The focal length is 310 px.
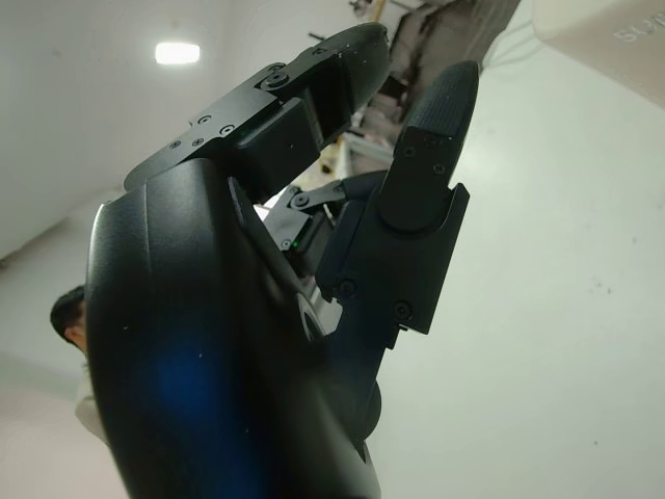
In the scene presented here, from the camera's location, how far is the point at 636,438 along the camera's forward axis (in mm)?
180

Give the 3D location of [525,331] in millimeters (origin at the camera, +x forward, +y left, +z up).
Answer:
(292, -191, -85)

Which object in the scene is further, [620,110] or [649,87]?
[620,110]

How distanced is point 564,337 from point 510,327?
0.063 metres

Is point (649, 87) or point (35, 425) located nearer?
point (649, 87)

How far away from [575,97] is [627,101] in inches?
2.59

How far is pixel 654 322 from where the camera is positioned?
0.191 metres

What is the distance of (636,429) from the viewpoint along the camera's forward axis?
0.182m

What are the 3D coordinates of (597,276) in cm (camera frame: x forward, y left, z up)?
(23.9, -21.4, -2.7)

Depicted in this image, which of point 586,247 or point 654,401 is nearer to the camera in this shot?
point 654,401

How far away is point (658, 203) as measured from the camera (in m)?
0.210

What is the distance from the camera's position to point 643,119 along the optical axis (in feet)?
0.777

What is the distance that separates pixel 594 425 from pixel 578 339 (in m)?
0.061

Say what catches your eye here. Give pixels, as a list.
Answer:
- person (68,312)

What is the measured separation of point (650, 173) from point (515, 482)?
26.4 centimetres

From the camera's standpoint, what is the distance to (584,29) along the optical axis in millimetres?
113

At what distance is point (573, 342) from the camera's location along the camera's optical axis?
0.792 feet

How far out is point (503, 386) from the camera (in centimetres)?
29.6
